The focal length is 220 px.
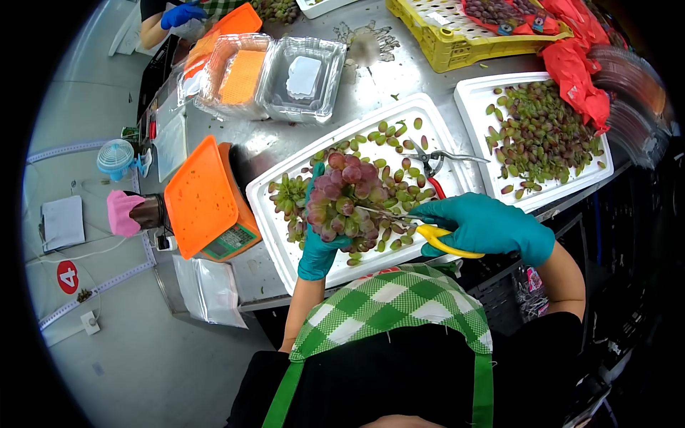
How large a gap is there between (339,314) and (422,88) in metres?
0.482

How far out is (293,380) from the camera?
15.8cm

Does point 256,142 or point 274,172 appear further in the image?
point 256,142

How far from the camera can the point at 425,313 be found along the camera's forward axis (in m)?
0.169

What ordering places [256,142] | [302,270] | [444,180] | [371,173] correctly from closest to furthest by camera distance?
[371,173] → [302,270] → [444,180] → [256,142]

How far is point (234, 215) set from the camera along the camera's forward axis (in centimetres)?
42.5

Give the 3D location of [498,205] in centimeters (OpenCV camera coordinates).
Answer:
(13.9, -1.4, 18.3)

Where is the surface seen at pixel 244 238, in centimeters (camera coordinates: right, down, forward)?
(-29.0, 4.8, 51.0)

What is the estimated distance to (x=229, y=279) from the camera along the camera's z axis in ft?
1.973

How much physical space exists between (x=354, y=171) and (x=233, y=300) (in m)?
0.647

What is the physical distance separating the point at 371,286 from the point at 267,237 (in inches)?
13.30

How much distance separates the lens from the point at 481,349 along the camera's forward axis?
146mm

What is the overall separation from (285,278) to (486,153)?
0.523m

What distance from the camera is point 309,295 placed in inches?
13.41

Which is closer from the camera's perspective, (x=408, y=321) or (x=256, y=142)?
(x=408, y=321)

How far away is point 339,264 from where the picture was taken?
0.491 meters

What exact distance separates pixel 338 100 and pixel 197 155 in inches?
14.88

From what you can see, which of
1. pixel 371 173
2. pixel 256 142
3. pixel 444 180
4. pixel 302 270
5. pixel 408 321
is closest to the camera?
pixel 408 321

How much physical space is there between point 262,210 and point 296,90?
0.291 meters

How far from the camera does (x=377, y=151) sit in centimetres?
44.0

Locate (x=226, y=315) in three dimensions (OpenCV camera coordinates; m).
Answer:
(-0.472, 0.343, 0.629)

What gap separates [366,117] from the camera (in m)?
0.401

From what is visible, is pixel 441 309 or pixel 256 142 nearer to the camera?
pixel 441 309
